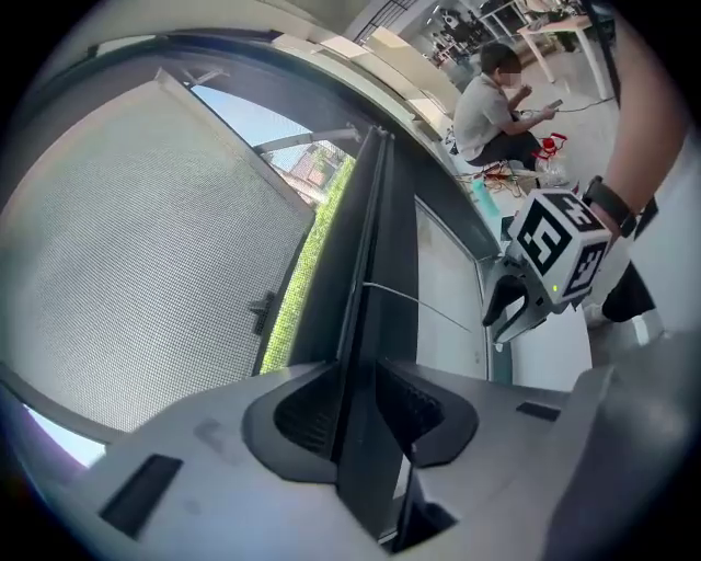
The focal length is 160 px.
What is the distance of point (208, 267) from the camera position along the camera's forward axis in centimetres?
31.3

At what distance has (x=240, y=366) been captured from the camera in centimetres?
32.9

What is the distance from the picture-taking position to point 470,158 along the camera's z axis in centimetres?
84.7

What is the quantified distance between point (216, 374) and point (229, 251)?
0.297 m

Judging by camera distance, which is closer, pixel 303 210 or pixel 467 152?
pixel 303 210

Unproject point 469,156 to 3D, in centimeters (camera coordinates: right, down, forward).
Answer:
(79.4, -85.0, 84.3)

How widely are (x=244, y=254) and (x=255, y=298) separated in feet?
0.394

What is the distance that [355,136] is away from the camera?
0.339 meters

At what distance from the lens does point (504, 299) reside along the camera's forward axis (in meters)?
0.186

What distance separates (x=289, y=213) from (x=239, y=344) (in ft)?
1.413

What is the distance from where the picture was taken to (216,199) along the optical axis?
33.2 centimetres

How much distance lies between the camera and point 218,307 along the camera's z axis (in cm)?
32.0

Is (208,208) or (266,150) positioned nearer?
(208,208)

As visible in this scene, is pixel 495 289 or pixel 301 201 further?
pixel 301 201

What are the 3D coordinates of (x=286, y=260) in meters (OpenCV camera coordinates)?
(-0.207, -0.059, 0.486)

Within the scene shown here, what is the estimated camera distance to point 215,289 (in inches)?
12.60

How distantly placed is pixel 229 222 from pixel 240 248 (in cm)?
7.4

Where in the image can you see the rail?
[367,328]
